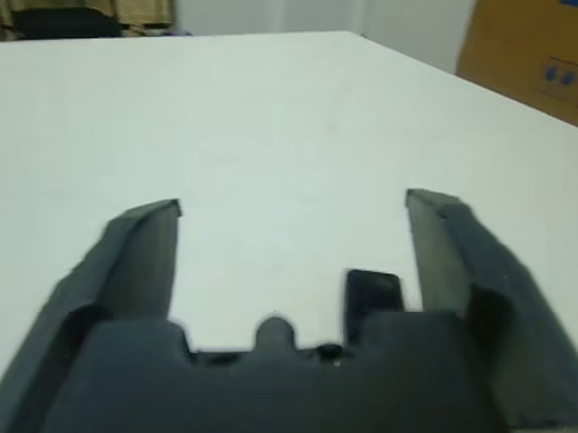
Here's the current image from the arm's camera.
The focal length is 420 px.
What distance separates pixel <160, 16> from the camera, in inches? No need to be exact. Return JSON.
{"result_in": 109}
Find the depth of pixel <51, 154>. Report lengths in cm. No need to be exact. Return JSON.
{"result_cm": 31}
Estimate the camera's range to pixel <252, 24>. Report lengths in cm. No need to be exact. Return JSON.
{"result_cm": 267}
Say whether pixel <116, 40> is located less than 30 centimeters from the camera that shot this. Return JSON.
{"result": false}
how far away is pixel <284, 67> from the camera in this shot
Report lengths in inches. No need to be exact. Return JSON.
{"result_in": 22}
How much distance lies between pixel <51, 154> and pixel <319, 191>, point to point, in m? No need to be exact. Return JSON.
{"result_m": 0.20}
